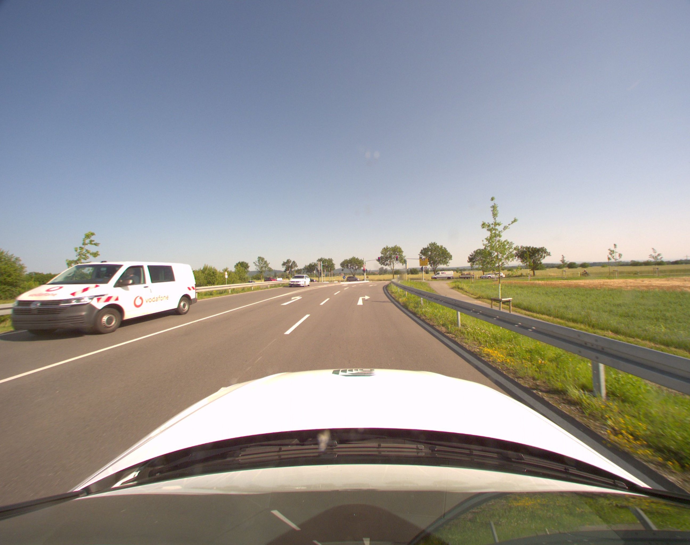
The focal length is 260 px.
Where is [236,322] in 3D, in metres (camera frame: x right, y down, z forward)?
(-3.52, 1.59, 7.99)

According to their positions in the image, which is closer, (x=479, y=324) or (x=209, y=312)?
(x=479, y=324)

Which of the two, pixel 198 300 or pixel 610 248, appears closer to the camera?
pixel 198 300

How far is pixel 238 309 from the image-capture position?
1109 centimetres

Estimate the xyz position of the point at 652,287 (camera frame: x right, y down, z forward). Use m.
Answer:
(34.13, 1.79, 29.11)

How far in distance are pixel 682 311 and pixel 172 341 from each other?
27.1 metres

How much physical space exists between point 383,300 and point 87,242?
16952mm

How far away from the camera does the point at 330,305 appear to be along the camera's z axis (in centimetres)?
1203

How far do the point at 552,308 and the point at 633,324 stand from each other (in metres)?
5.07

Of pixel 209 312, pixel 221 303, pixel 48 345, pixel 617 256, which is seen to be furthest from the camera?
pixel 617 256

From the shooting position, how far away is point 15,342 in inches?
236

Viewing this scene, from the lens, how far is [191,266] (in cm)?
1055

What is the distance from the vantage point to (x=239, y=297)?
1683 centimetres

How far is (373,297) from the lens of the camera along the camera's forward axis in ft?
51.0

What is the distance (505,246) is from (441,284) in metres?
40.2

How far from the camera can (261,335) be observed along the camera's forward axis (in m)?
6.37

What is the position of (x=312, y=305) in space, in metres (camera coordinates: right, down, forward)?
(-1.78, 1.61, 12.29)

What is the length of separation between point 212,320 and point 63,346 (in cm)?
340

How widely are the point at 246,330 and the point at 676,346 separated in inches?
677

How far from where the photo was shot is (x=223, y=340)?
5933mm

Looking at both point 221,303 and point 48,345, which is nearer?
point 48,345

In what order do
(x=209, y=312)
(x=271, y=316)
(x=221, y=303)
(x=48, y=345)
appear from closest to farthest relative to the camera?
(x=48, y=345)
(x=271, y=316)
(x=209, y=312)
(x=221, y=303)

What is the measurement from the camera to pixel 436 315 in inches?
320
